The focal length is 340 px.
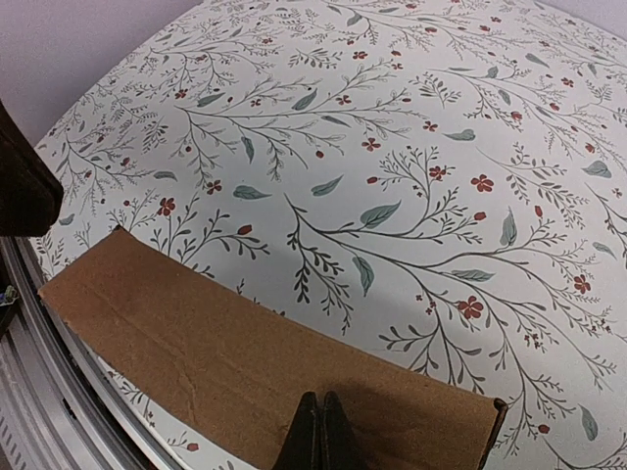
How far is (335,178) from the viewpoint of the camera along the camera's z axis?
0.250m

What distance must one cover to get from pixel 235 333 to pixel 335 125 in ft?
0.700

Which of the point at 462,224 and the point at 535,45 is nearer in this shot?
the point at 462,224

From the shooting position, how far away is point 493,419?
0.085 metres

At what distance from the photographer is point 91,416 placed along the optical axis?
0.190m

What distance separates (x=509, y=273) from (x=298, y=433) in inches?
7.14

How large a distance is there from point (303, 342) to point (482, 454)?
0.071 meters

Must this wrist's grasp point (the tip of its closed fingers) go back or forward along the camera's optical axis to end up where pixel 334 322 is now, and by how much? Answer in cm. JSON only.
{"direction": "forward", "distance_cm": 10.6}

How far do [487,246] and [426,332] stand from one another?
73 millimetres

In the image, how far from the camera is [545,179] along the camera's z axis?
0.717ft

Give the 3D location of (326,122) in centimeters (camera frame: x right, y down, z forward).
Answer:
(1.0, -9.6, 28.0)

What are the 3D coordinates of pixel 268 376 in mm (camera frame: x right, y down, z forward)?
(-15, 47, 102)

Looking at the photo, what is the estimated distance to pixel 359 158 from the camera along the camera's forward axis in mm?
255

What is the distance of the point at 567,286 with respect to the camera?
0.179 m

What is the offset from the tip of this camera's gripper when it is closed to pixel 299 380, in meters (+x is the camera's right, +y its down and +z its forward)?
(-0.006, -0.005, 0.007)

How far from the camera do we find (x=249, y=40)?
1.247 ft

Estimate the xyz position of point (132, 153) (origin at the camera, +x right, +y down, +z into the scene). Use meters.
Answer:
(-0.193, -0.085, 0.312)

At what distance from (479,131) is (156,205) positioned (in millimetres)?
285

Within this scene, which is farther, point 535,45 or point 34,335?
point 535,45

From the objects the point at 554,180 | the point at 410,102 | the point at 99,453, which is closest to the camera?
the point at 99,453

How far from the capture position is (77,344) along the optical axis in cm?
22.4

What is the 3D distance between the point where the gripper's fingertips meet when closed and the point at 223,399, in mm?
32

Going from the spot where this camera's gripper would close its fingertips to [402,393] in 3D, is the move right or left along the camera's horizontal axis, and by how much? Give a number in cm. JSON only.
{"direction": "right", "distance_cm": 2.6}

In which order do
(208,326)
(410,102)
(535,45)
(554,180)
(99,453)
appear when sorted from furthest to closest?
(535,45)
(410,102)
(554,180)
(99,453)
(208,326)

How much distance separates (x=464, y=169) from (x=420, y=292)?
0.343 ft

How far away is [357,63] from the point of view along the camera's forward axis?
1.040ft
